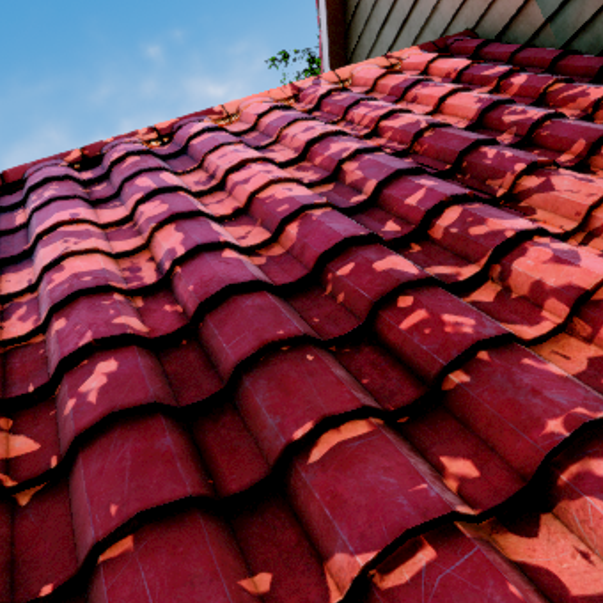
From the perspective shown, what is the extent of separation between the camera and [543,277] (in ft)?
6.71

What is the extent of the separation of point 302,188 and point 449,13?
11.4 feet

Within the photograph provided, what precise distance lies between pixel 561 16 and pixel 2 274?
4.29 metres

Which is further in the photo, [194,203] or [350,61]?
[350,61]

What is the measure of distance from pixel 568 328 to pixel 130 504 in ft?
4.89

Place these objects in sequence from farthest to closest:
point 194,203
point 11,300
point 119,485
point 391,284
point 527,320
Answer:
point 194,203, point 11,300, point 391,284, point 527,320, point 119,485

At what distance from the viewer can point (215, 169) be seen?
3.52m

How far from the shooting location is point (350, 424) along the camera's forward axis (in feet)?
5.45

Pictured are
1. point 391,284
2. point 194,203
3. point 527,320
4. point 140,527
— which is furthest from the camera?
point 194,203

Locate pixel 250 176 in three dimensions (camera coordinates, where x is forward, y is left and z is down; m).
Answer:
(3.23, 0.29, -0.72)

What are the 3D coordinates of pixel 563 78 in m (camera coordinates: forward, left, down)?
(3.64, -1.72, -1.46)

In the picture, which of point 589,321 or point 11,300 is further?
point 11,300

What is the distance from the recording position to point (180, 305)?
242cm

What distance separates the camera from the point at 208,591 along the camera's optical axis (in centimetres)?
133

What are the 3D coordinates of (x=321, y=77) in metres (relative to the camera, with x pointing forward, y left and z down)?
(4.75, -0.18, -1.91)

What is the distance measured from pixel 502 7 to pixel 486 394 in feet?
14.1

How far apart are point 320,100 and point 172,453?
3.35m

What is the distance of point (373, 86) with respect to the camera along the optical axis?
447 cm

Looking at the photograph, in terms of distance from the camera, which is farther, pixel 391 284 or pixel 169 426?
pixel 391 284

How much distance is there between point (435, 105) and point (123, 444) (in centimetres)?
309

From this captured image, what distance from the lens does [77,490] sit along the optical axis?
170 centimetres

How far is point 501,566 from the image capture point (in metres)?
1.28

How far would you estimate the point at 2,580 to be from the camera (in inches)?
59.3
